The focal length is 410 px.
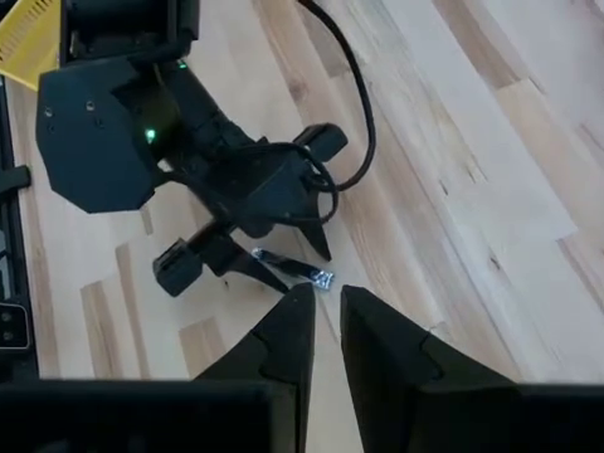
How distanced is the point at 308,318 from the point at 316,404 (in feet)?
0.907

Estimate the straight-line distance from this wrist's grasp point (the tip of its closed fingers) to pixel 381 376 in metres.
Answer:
0.038

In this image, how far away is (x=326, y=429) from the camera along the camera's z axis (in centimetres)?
32.3

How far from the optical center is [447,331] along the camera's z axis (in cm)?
33.2

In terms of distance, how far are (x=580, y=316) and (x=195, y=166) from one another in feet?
1.033

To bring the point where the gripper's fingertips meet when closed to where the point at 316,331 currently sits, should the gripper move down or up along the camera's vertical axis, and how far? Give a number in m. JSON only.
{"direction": "down", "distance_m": 0.070}

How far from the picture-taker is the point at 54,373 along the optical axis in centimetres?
36.9

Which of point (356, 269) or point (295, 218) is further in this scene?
point (356, 269)

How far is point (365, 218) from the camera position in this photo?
1.219 feet

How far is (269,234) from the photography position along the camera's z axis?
37.9 cm

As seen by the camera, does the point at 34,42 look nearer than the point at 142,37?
No

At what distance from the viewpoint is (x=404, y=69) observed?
412mm

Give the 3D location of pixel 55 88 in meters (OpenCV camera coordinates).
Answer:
(-0.122, -0.068, 0.197)

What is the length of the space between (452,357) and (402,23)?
1.443ft

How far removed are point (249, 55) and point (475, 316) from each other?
0.346 m

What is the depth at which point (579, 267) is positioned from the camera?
33.3 cm

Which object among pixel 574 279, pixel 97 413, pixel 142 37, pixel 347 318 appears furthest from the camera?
pixel 574 279

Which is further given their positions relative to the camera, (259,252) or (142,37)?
(259,252)

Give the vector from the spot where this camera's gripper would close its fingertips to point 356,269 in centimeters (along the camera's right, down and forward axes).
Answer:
(4.1, 1.9, 24.9)

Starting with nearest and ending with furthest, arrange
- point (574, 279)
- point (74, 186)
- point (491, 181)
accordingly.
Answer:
point (74, 186)
point (574, 279)
point (491, 181)

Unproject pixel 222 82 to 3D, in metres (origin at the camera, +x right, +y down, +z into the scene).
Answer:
(-0.087, -0.157, 0.441)

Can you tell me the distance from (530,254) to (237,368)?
0.343m

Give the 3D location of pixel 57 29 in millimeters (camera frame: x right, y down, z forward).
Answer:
(-303, -244, 491)

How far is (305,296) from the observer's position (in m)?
0.096

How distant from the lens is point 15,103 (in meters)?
0.477

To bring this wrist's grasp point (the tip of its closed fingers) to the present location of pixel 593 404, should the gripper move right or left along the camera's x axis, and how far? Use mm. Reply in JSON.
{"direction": "right", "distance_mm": 18}

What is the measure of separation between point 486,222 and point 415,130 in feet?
0.352
